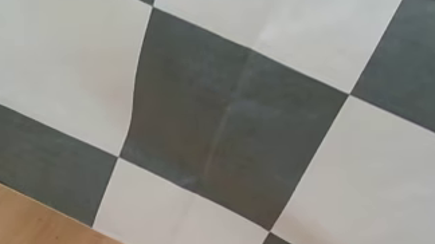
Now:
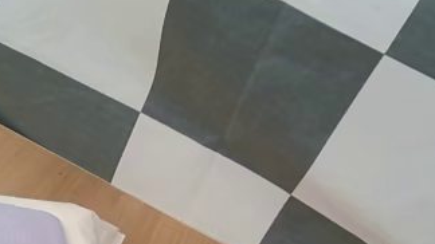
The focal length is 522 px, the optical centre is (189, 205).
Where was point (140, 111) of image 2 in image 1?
[118, 156]
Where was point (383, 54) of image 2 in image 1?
[348, 94]
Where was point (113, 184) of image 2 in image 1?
[94, 228]
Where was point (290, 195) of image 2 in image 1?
[269, 232]
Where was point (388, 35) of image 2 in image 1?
[352, 77]
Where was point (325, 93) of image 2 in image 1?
[296, 133]
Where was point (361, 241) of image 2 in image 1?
out of view
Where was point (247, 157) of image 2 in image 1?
[225, 197]
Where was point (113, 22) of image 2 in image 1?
[87, 72]
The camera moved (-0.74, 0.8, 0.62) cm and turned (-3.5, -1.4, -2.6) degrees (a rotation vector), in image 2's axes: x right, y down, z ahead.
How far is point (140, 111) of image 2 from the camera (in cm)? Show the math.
Same point in image 1: (118, 156)
Lens distortion: small
Without the rotation = (118, 156) rotated by (3.5, 1.4, 2.6) degrees = (133, 121)
Parallax in y = 121 - 111 = 10 px
Pixels from centre = 121 - 205 = -84 px
Depth = (focal length * move down - pixels from centre * move ahead) / parallax = (522 * 0.8 - (-84) * 0.62) / 10 = (417.6 - (-52.08)) / 10 = 469.68 / 10 = 47.0 cm
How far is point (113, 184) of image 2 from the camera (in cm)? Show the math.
Same point in image 1: (94, 228)
Lens distortion: small
Without the rotation = (94, 228) rotated by (3.5, 1.4, 2.6) degrees = (107, 192)
Parallax in y = 192 - 184 = 8 px, too small to triangulate
Depth by eye ~ 51.5 cm
